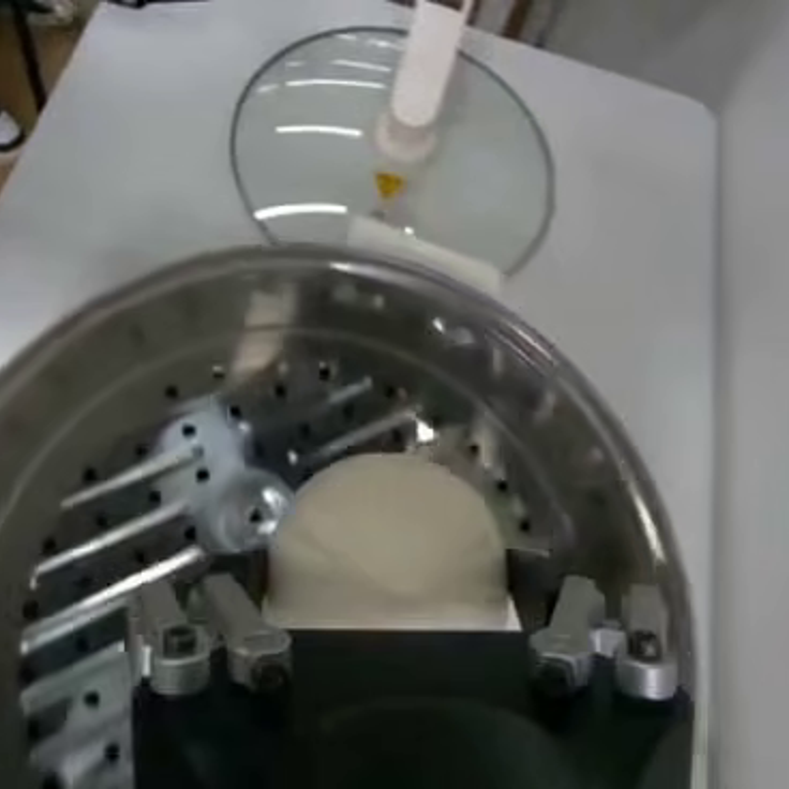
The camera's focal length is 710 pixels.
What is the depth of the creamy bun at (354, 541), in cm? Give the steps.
True size: about 7.7 cm
Edge pixels: (273, 541), (502, 541)
Size in pixels = 502 - 273 = 229 px
Distance = focal length * true size / size in pixels = 710 * 7.7 / 229 = 23.9 cm
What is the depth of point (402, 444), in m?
0.36
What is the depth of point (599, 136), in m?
0.66
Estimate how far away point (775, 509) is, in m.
0.49
